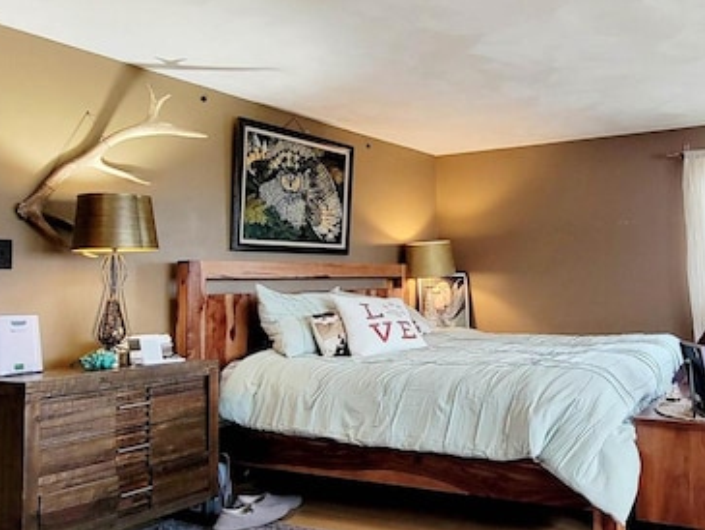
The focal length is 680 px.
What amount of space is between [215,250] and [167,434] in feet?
4.38

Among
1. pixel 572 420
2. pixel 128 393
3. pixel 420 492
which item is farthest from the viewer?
pixel 420 492

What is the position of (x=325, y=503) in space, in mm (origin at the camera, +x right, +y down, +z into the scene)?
(-136, 1238, 3436)

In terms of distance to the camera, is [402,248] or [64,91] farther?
[402,248]

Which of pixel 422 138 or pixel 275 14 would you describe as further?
pixel 422 138

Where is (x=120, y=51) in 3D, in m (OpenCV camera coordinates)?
(-1.10, -1.01, 3.55)

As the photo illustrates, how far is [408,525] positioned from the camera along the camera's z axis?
3069mm

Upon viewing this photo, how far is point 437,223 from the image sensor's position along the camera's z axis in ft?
20.2

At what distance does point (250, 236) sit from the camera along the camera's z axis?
14.0 ft

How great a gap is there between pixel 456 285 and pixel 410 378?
290 centimetres

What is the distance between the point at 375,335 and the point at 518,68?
1655 mm

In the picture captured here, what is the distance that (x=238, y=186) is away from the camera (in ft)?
13.8

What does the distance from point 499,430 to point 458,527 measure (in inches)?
27.3

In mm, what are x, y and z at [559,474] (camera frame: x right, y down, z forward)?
(769, 779, 2380)

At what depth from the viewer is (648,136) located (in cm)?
510

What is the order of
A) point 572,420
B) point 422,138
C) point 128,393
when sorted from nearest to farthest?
point 572,420 → point 128,393 → point 422,138

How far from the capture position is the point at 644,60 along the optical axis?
351 centimetres

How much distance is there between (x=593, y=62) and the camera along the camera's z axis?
357 cm

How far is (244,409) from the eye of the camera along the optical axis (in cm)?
343

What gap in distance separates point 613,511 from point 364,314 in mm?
1960

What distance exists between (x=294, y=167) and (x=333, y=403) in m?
1.95

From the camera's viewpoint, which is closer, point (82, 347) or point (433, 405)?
point (433, 405)

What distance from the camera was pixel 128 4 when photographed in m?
3.01
